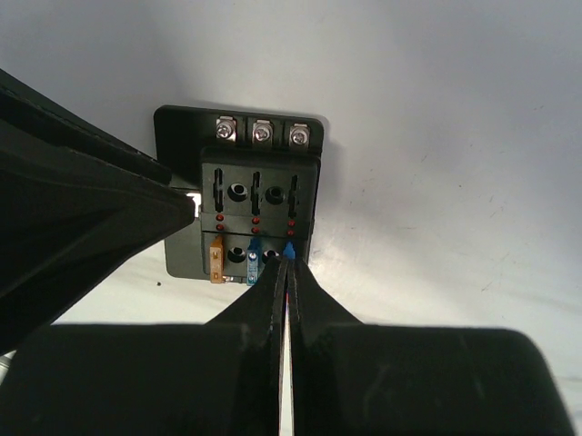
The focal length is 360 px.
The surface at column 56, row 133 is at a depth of 11.3 cm.
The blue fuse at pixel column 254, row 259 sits 15.2 cm from the camera.
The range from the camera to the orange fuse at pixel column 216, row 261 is 14.9 cm.
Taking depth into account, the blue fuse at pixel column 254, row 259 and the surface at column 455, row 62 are 11.0 cm apart.
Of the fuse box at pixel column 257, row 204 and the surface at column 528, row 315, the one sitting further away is the surface at column 528, row 315.
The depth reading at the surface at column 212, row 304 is 19.6 cm.
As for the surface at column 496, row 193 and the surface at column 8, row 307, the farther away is the surface at column 496, row 193.
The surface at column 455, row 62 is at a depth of 13.2 cm.
